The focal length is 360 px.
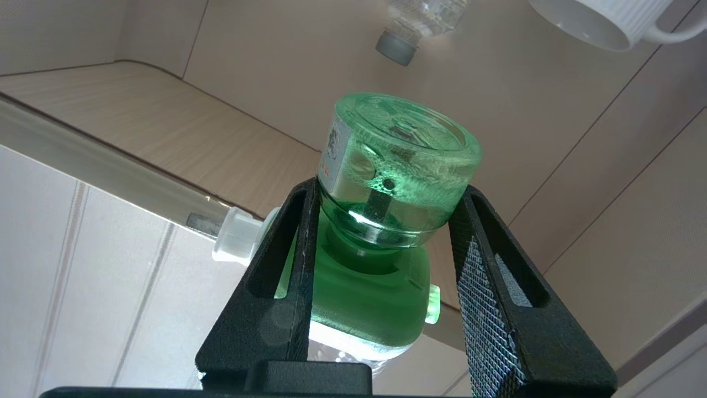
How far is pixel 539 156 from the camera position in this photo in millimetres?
354

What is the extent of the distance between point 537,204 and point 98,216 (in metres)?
0.540

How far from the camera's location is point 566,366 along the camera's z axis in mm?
67

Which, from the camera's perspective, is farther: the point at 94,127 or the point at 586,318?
the point at 586,318

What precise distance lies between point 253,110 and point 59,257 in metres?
0.388

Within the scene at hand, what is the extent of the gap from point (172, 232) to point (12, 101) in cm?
29.6

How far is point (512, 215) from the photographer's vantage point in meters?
0.382

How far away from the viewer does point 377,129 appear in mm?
96

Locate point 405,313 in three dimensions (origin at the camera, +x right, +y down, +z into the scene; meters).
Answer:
(0.016, 0.034, 0.115)

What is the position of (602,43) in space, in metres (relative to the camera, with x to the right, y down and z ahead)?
(0.206, -0.134, 0.295)

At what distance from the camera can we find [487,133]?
35.1 centimetres

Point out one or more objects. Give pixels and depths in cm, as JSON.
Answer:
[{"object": "translucent green bottle", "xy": [394, 171], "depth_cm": 9.5}]

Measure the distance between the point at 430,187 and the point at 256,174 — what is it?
0.196 meters

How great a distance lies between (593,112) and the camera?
13.07 inches

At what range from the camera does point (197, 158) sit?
247 mm

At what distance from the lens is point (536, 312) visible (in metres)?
0.077

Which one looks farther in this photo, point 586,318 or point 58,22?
point 586,318

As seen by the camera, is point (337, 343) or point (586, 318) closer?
point (337, 343)
